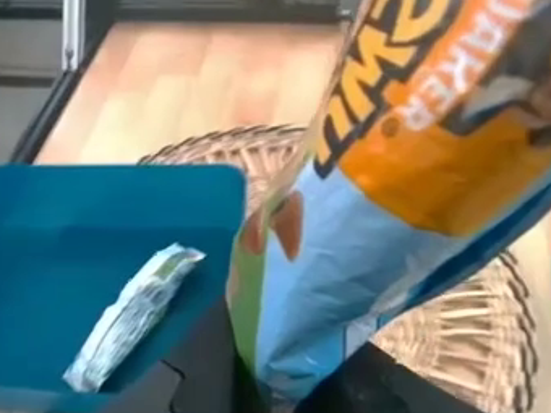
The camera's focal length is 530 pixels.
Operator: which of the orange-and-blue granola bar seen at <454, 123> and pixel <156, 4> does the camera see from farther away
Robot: pixel <156, 4>
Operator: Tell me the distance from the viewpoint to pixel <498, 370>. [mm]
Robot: 365 mm
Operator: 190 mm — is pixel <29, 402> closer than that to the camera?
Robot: no
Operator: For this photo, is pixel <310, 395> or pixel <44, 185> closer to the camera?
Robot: pixel <310, 395>
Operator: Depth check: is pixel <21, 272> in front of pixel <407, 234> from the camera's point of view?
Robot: no
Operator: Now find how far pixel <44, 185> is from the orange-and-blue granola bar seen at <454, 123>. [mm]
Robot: 418 mm
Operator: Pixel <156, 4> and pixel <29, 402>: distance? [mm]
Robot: 521 mm
